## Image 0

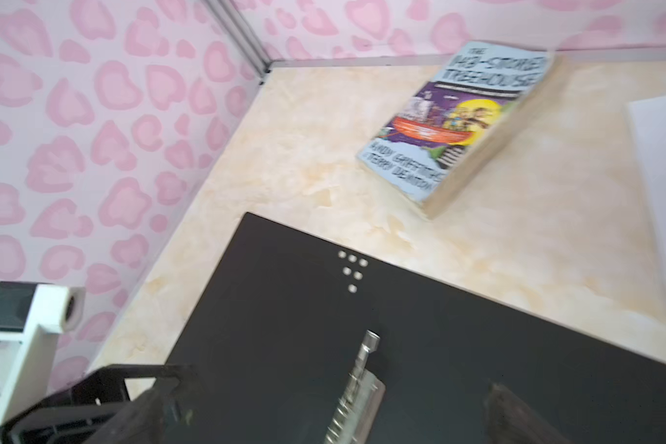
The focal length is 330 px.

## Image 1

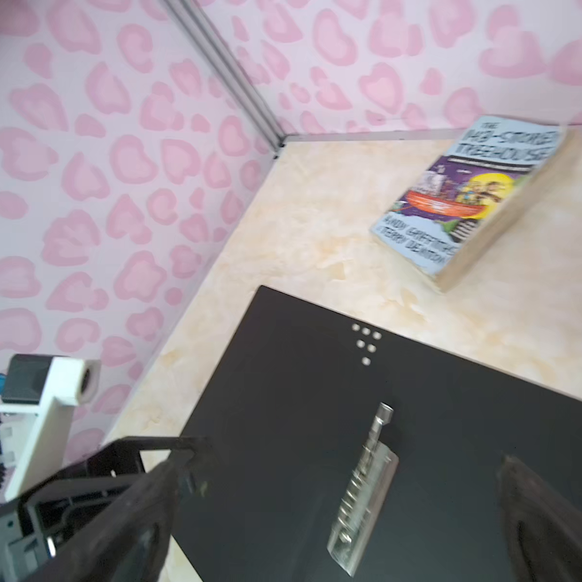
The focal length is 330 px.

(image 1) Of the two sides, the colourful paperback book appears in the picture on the right.
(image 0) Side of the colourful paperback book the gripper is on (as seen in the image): left
